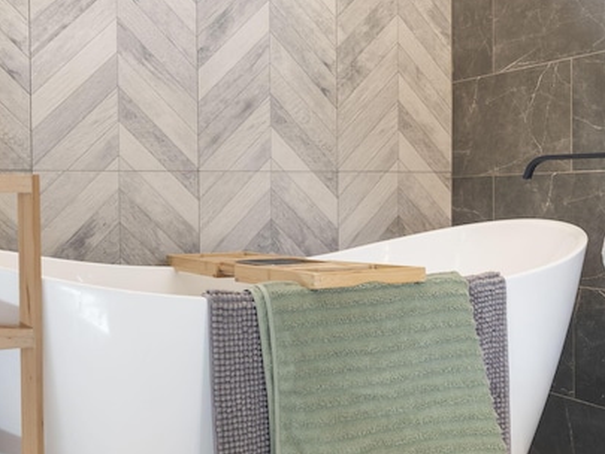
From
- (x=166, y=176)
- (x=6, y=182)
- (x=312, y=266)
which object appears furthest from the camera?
(x=166, y=176)

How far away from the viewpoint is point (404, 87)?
3.07m

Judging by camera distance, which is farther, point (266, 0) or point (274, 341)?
point (266, 0)

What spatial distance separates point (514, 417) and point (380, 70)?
4.76 feet

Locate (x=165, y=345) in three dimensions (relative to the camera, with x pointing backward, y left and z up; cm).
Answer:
(-159, 27, -23)

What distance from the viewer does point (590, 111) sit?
8.45 feet

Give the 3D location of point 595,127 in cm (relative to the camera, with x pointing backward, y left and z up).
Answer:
(-256, -91, 31)

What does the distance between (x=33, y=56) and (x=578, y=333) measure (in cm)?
191

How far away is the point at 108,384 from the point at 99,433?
0.10 meters

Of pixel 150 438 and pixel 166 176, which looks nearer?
pixel 150 438

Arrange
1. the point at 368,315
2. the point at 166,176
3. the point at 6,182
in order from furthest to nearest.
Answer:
the point at 166,176
the point at 368,315
the point at 6,182

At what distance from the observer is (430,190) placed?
3135 millimetres

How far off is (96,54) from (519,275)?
1.43 m

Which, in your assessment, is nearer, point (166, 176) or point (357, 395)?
point (357, 395)

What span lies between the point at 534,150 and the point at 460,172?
1.29 feet

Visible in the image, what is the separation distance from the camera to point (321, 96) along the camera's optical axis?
2896 mm

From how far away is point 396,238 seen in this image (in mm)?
2943

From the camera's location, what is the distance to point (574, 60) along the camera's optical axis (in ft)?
8.62

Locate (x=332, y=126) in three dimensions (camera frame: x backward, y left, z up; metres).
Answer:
(-2.92, -0.11, 0.36)

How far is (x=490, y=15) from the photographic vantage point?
2.96m

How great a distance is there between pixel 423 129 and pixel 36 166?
56.8 inches

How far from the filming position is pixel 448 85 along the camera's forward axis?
3.17m

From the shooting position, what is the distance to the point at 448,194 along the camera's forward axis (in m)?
3.18
